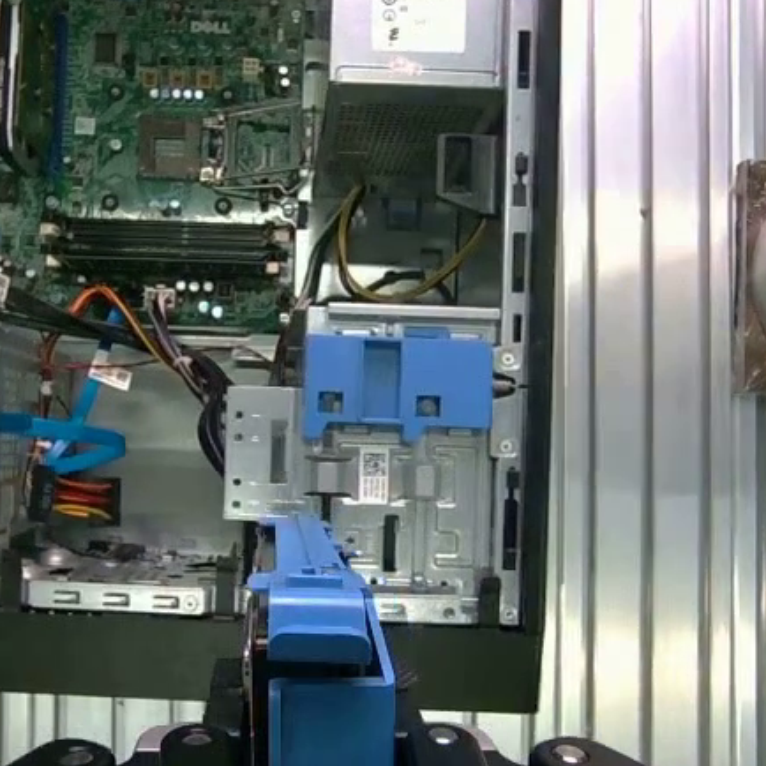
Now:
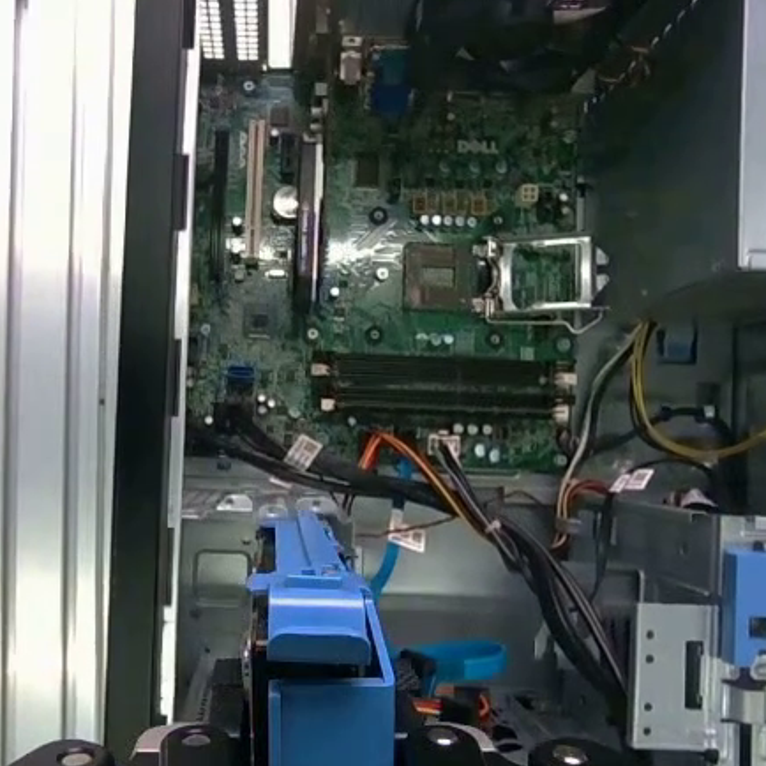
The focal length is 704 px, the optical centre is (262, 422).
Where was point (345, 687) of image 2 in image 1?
on the gripper
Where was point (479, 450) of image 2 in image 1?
[202, 307]
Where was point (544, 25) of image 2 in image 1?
out of view
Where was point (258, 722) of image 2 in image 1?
on the gripper
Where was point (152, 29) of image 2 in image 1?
out of view
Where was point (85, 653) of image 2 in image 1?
out of view
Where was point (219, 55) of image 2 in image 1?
out of view
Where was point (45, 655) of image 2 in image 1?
out of view
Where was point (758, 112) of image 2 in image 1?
out of view
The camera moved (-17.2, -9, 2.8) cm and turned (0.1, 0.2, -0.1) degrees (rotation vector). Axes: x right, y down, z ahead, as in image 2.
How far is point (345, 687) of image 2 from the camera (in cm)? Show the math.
Same point in image 1: it moves with the camera, so can't triangulate
Estimated depth ~ 11.7 cm
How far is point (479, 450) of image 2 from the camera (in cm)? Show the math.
Same point in image 1: (202, 307)
Lens distortion: small
Without the rotation = (202, 307) rotated by (-0.1, -0.2, 0.1) degrees = (200, 308)
Parallax in x = 200 - 479 = -279 px
Pixels from centre = 200 - 262 = -62 px
Depth = (focal length * move right - pixels from centre * move ahead) / parallax = (704 * (-17.2) - (-62) * 2.8) / (-279) = (-12108.8 - (-173.6)) / (-279) = -11935.2 / (-279) = 42.8 cm
